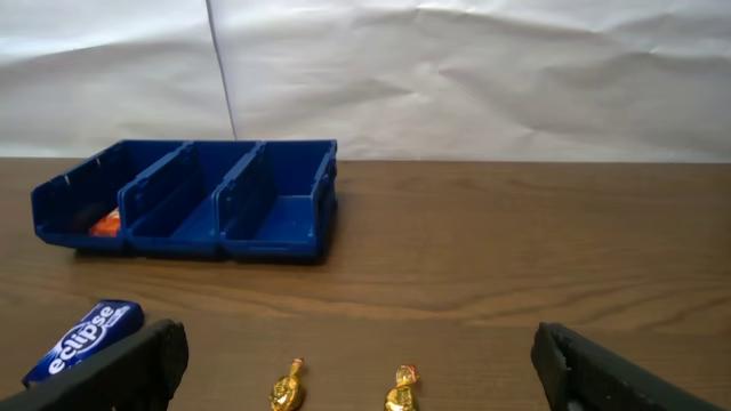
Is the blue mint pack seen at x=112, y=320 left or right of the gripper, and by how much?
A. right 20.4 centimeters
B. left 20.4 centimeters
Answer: B
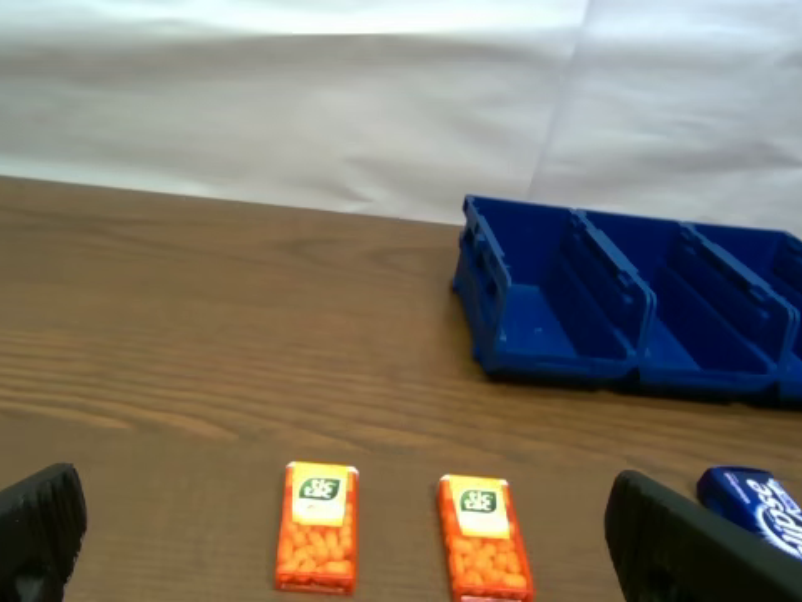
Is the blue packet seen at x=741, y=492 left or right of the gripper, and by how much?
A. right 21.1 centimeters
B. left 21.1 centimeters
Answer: A
